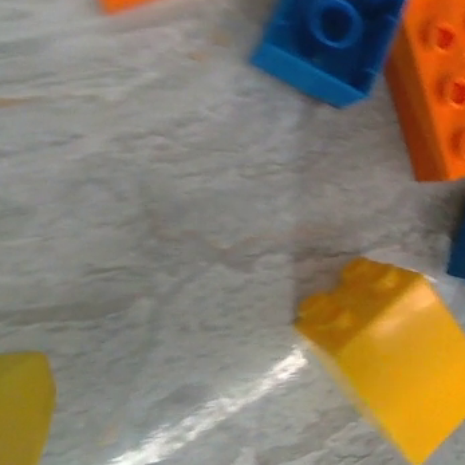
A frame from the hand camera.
If one person said the blue lego located at (331,28) is left of the orange lego located at (450,73) and another said the orange lego located at (450,73) is left of the blue lego located at (331,28), which claim would be wrong, the second claim or the first claim?
Answer:
the second claim
Splitting the image down the middle and listing items per half, on which half's list, right or left, does the blue lego located at (331,28) appear?
Answer:
right
If the orange lego located at (450,73) slid sideways at a constant speed, which way, right or left, would get it out of the photo later?
Answer:
left
